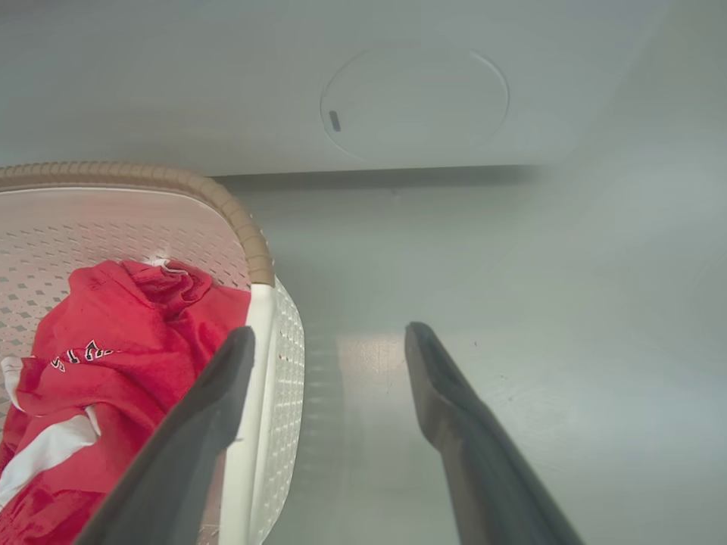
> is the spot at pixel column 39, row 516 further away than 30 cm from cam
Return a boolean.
false
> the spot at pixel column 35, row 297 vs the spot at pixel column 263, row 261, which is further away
the spot at pixel column 35, row 297
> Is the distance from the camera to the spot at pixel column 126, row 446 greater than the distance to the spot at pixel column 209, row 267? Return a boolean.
false
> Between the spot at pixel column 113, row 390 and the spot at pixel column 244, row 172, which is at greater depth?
the spot at pixel column 244, row 172
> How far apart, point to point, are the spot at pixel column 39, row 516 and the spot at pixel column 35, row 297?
16.1 cm
